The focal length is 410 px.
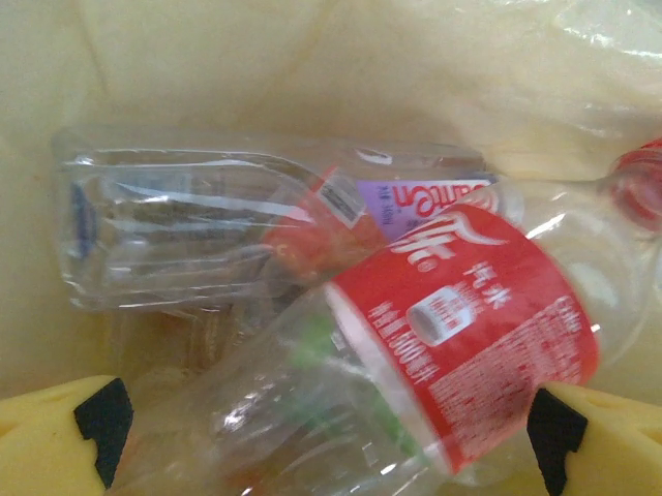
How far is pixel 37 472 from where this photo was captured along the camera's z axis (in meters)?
0.07

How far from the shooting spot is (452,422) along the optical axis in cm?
9.7

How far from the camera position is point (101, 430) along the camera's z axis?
8.4cm

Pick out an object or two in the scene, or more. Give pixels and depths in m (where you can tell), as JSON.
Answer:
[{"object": "red-labelled bottle", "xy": [465, 352], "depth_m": 0.096}, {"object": "red cap", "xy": [641, 186]}, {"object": "clear bottle", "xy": [208, 217]}]

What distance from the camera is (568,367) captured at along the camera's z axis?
10.0 centimetres

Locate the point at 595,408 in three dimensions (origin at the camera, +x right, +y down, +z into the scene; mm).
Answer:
(51, 30, 76)

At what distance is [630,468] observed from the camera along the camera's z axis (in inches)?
2.52

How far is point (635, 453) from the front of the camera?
63mm

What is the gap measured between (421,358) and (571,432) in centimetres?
3.2

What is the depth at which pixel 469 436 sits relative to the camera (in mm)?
98

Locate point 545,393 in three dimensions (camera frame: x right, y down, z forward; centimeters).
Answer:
(4.8, 3.1, 8.7)

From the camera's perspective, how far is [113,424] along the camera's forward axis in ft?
0.29
